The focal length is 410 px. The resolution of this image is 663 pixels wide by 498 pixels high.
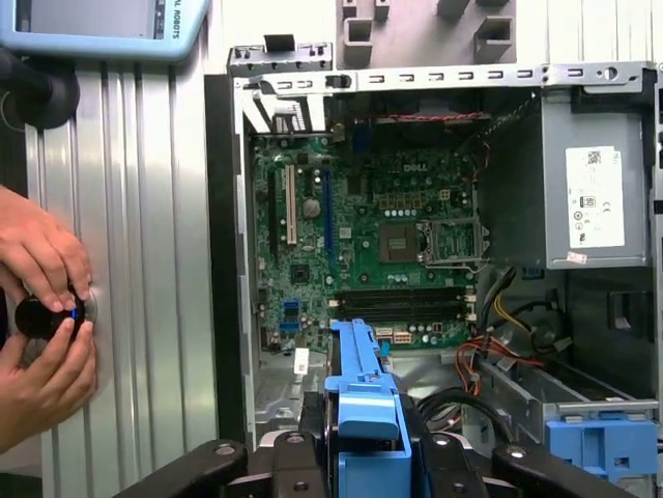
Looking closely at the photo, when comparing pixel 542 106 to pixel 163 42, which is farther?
pixel 163 42

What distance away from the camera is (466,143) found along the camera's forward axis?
0.451 metres

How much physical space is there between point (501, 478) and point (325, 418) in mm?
52

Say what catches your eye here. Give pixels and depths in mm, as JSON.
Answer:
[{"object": "blue rail", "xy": [363, 394], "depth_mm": 130}]

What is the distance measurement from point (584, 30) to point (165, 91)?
1.611 ft

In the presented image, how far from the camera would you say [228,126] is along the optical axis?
0.302 metres

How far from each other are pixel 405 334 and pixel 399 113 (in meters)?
0.240

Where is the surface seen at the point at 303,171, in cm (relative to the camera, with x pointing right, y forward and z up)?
(-3.2, 45.3, 9.1)

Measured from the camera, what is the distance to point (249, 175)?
0.447 meters

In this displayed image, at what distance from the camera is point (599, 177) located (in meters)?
0.315

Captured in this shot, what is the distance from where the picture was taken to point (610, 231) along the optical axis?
315 millimetres

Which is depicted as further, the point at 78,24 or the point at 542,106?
the point at 78,24

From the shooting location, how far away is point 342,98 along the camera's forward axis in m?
0.319

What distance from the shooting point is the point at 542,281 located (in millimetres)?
466

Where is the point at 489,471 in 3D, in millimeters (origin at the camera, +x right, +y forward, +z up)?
(41, 106, -56)

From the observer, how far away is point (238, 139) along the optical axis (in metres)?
0.306

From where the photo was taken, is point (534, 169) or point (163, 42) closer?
point (534, 169)

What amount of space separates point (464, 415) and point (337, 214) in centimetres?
25.0
